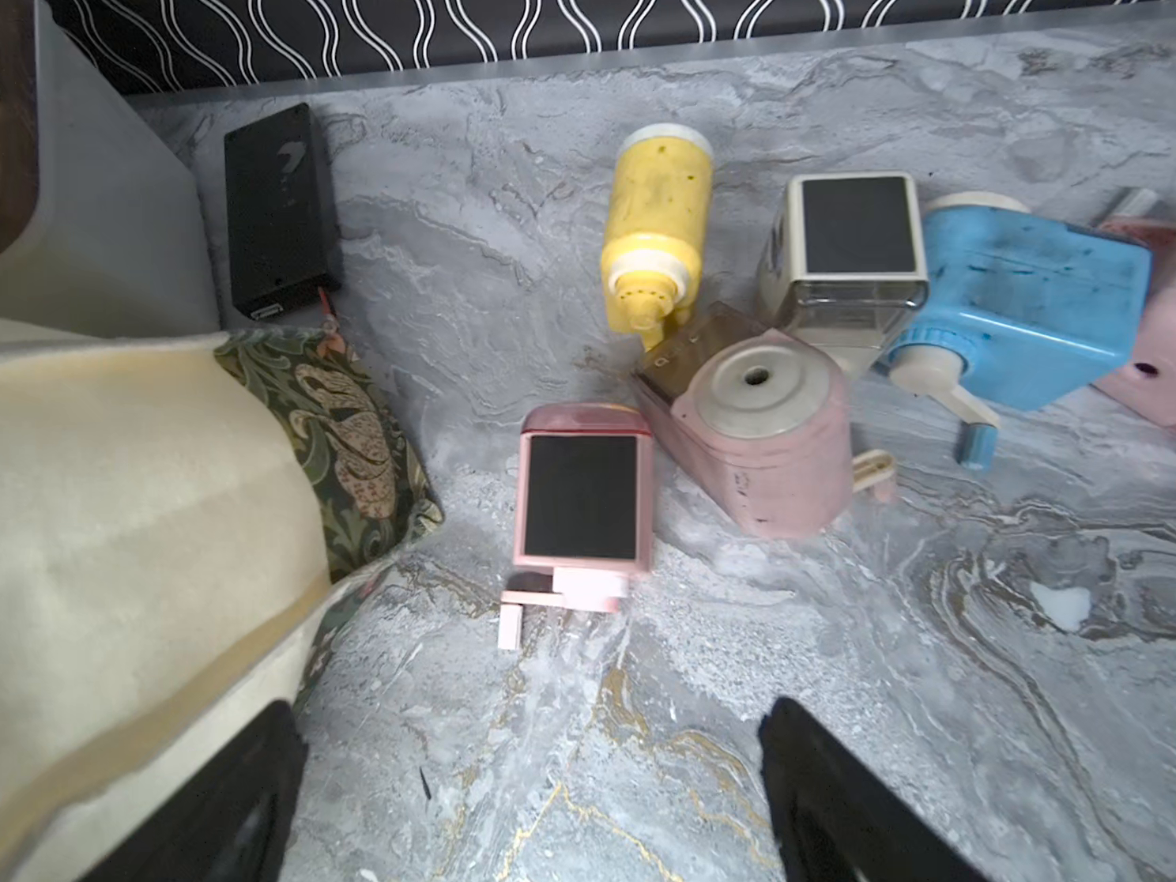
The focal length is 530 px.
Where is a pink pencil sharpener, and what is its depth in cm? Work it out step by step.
Pixel: (586, 446)
Opposite edges: (516, 523), (652, 532)
Size in the image = sqrt((652 - 516)^2 + (532 - 523)^2) = 136 px
True size ≈ 5.2 cm
Depth = focal length * true size / size in the image = 530 * 5.2 / 136 = 20.3 cm
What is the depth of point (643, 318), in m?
0.239
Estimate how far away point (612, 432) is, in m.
0.212
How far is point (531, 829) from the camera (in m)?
0.242
